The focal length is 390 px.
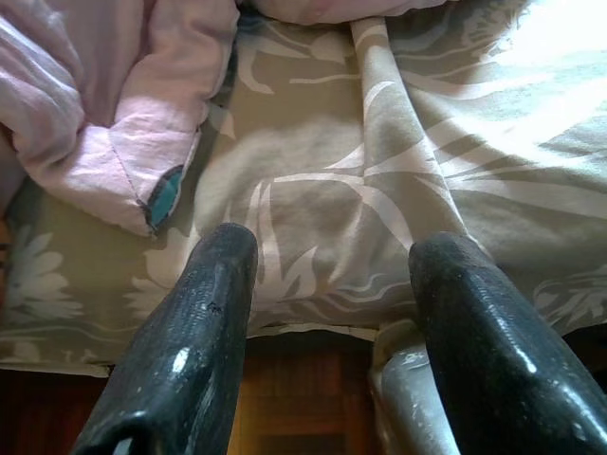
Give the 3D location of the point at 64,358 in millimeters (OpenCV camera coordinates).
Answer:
(-216, 121, 347)

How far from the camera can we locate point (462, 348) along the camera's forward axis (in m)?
0.07

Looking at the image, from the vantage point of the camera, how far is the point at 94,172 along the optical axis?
20.0 cm

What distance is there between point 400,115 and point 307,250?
3.60 inches

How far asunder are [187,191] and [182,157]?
2.0 centimetres

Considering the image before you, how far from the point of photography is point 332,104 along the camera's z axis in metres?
0.23

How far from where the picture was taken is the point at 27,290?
0.24 meters

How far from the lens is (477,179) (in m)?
0.21

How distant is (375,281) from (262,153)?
0.10 m

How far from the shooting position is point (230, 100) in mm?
243

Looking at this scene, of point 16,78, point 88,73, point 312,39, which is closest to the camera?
point 16,78

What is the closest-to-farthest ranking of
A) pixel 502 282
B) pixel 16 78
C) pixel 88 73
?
1. pixel 502 282
2. pixel 16 78
3. pixel 88 73

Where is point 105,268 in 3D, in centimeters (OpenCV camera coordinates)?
(-11.9, 2.7, 23.3)

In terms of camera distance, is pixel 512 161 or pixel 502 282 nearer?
pixel 502 282

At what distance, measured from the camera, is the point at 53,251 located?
22.9cm

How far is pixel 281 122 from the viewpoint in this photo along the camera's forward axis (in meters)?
0.23

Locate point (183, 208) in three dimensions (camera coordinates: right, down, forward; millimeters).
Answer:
(-70, -10, 226)

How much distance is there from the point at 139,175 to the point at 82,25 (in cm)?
8.3

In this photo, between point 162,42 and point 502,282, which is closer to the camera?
point 502,282

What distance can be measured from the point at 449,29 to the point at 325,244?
0.16 m

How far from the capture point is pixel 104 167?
203 millimetres

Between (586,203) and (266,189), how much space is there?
0.581ft

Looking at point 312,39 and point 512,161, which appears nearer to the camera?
point 512,161
